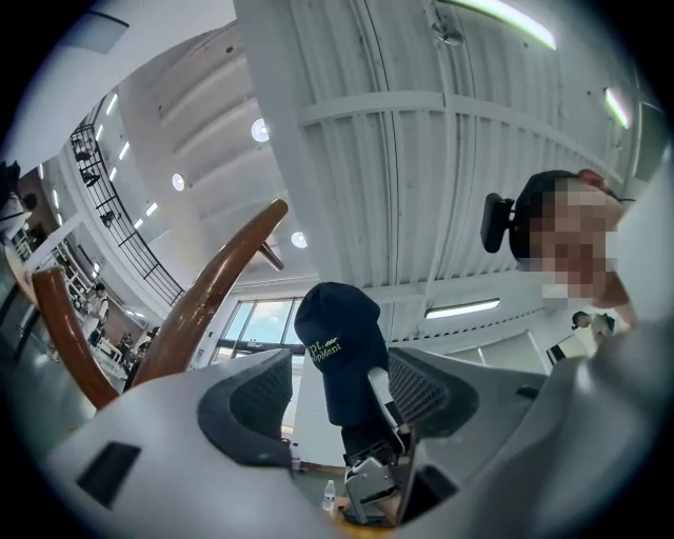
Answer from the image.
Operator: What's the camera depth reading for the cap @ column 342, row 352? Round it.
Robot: 0.2 m
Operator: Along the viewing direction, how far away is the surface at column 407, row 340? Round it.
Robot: 3.4 m
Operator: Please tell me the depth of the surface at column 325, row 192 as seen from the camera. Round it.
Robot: 1.4 m
